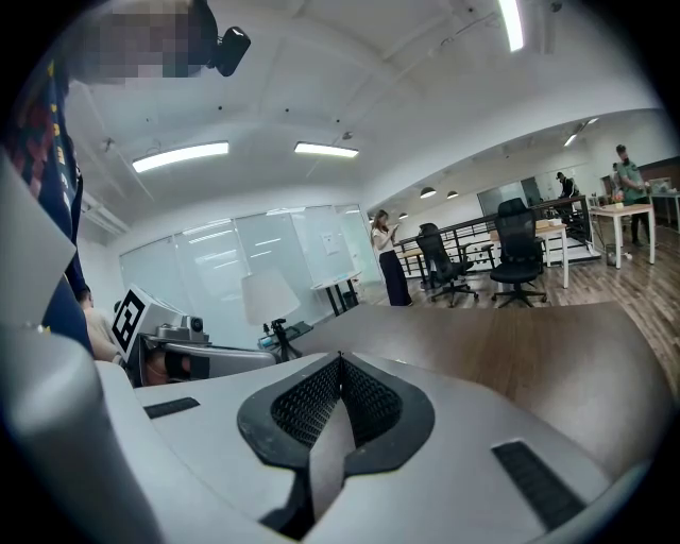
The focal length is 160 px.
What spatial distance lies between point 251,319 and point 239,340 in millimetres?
2593

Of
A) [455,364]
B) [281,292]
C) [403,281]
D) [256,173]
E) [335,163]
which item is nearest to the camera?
[455,364]

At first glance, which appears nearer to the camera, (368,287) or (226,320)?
(226,320)

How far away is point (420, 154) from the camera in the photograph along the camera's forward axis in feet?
9.102

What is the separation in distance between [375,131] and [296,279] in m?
3.810

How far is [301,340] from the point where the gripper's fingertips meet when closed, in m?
0.760

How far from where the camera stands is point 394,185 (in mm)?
3482

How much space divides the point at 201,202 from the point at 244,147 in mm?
1232

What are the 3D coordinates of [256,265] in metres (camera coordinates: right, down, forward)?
(-1.483, -0.145, 2.687)

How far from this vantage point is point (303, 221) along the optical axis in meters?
3.269

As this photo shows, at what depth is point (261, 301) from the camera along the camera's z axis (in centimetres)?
52.1

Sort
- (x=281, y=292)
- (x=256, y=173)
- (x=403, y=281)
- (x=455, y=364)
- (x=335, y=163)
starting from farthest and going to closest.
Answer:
(x=335, y=163), (x=256, y=173), (x=403, y=281), (x=281, y=292), (x=455, y=364)

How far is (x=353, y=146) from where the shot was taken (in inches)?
125.17

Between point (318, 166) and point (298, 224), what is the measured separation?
164.5 centimetres

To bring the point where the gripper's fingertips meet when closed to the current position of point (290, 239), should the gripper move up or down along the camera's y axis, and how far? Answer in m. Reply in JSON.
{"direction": "up", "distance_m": 0.718}

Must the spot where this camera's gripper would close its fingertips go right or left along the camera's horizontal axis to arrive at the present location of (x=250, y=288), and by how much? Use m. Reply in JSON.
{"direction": "left", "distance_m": 0.308}

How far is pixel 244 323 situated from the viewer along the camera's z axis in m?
2.500

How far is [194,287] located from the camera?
207.6 centimetres

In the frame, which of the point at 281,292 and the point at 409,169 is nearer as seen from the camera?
the point at 281,292

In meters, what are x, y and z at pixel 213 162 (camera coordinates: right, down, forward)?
(-2.285, -2.003, 2.113)

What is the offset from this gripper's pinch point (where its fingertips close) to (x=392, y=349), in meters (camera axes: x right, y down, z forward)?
(0.180, 0.197, 0.384)

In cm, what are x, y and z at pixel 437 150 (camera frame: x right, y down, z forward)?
(194.5, -246.5, 248.6)

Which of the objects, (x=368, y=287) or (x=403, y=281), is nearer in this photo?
(x=403, y=281)

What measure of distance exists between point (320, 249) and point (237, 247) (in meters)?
1.641

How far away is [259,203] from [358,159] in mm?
2853

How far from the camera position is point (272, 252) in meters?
2.867

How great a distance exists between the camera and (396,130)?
2871mm
